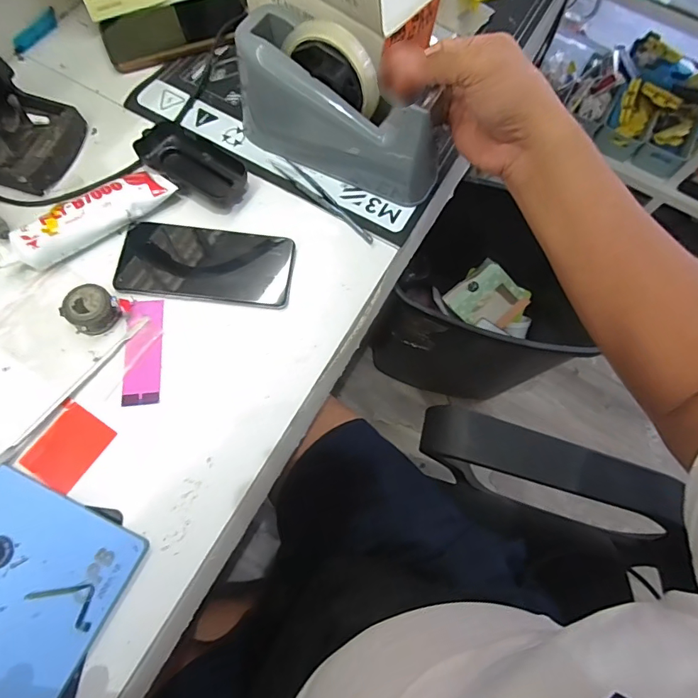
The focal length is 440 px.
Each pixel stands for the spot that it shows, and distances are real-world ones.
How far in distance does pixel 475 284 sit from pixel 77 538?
33.34 inches

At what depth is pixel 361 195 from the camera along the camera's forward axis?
0.45 metres

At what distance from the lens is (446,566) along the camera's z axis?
457 millimetres

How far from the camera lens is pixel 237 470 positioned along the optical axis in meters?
0.35

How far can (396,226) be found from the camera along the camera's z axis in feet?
1.43

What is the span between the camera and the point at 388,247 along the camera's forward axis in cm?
42.8

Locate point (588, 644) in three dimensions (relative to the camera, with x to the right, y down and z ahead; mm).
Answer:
(135, 166, 248)

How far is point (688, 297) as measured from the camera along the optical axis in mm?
327

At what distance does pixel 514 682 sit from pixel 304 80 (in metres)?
0.48

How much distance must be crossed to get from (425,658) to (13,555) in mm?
306

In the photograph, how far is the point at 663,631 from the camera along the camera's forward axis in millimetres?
223

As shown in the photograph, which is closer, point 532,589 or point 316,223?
point 316,223

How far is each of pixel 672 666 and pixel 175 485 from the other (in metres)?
0.32

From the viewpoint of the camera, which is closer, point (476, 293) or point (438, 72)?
point (438, 72)

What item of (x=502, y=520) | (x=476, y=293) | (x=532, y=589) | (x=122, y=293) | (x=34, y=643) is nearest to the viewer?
(x=34, y=643)

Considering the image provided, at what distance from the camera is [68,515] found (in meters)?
0.33

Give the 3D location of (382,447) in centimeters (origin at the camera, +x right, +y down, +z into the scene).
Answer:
(4.7, 13.8, 61.6)

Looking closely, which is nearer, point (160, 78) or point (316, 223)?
point (316, 223)

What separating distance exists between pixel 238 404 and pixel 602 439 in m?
1.07

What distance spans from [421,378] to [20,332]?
83.2 cm

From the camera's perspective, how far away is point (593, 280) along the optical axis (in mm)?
351

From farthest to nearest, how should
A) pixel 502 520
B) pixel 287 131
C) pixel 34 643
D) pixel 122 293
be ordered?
pixel 502 520
pixel 287 131
pixel 122 293
pixel 34 643

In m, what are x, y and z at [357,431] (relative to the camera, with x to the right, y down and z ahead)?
(0.012, 0.111, 0.597)
